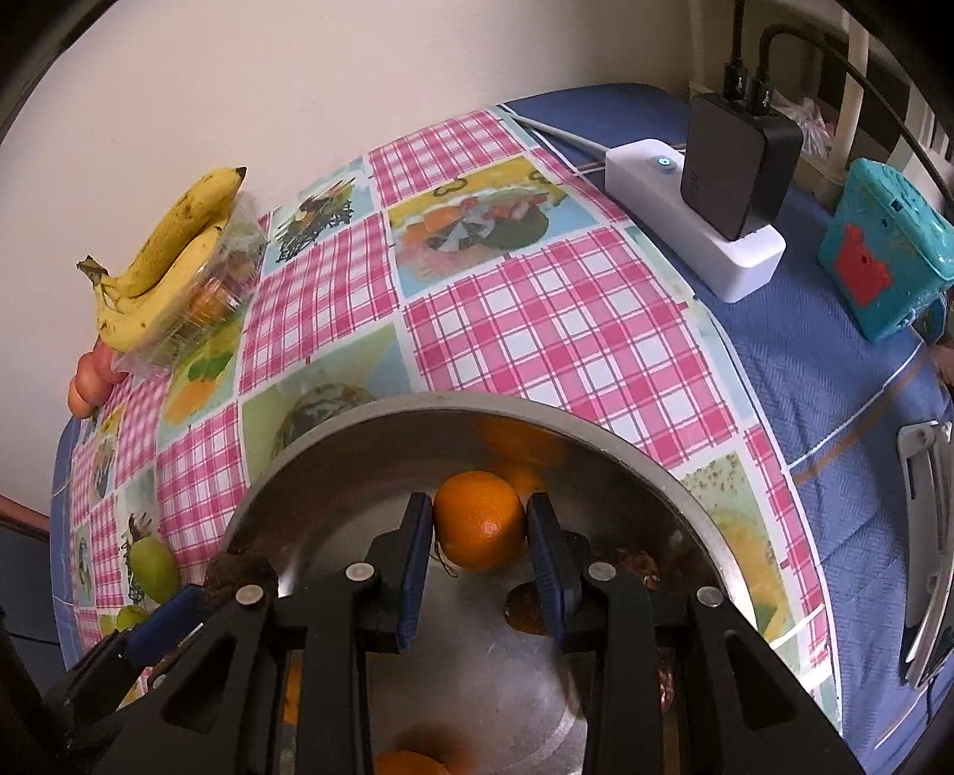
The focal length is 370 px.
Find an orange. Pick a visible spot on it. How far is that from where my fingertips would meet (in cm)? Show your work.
Where the fingertips would meet: at (478, 510), depth: about 12.9 cm
Orange: at (480, 519), depth: about 11.2 cm
Ahead = object depth - fingertip depth = 11.2 - 12.9 = -1.7 cm
Right of the fingertips: about 0.1 cm
Down from the fingertips: about -0.2 cm
Straight-line distance = sqrt(ahead^2 + right^2 + down^2) = sqrt((-1.7)^2 + 0.1^2 + (-0.2)^2) = 1.7 cm
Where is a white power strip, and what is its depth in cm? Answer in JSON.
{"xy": [676, 220], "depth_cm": 15.2}
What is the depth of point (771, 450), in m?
0.120
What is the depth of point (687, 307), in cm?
14.4
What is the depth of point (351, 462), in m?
0.150
